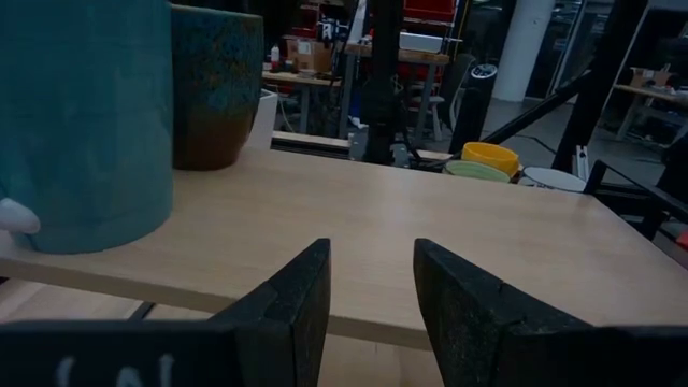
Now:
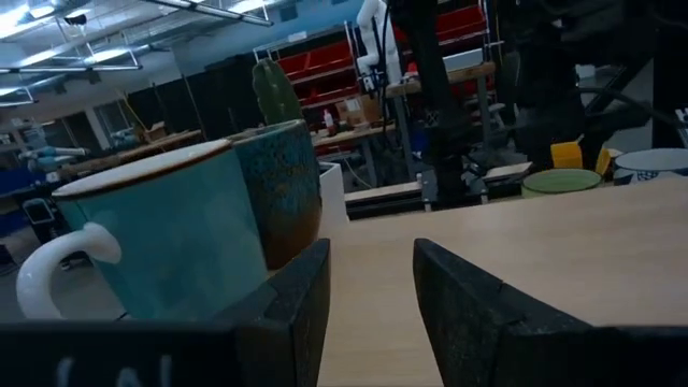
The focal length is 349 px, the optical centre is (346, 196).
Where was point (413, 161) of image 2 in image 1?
[346, 125]
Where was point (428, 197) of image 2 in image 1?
[354, 156]
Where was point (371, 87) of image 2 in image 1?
[328, 36]
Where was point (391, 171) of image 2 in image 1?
[322, 129]
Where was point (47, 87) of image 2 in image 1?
out of view
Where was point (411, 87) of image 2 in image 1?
[366, 50]
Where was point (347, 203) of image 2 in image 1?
[274, 140]
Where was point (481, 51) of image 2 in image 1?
[440, 41]
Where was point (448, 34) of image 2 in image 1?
[416, 13]
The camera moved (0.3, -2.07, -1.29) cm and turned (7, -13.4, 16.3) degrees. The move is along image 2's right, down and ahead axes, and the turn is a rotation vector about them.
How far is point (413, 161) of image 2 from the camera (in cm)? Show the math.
Match in image 1: (346, 125)
Lens distortion: small
Without the rotation = (346, 125) rotated by (-7, 13.4, -16.3) degrees = (413, 158)
Shift in y = 158 − 161 = -3 px, too small to triangulate
Estimated depth ≈ 254.4 cm
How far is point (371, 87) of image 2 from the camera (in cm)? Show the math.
Match in image 1: (328, 36)
Lens distortion: small
Without the rotation = (328, 36) rotated by (-7, 13.4, -16.3) degrees = (371, 84)
Shift in y = 84 − 87 = -3 px, too small to triangulate
Estimated depth ≈ 256.3 cm
